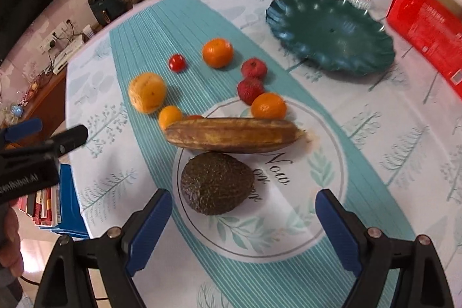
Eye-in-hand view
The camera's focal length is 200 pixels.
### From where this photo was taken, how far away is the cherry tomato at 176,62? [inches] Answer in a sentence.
From the lens, the cherry tomato at 176,62 is about 10.7 inches away.

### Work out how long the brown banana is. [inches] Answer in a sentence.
The longest side of the brown banana is approximately 5.5 inches.

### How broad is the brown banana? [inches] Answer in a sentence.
Side to side, the width of the brown banana is about 1.2 inches.

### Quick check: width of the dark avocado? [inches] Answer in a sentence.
The dark avocado has a width of 2.6 inches.

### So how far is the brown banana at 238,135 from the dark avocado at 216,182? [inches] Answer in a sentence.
In the real scene, the brown banana at 238,135 and the dark avocado at 216,182 are separated by 1.8 inches, point to point.

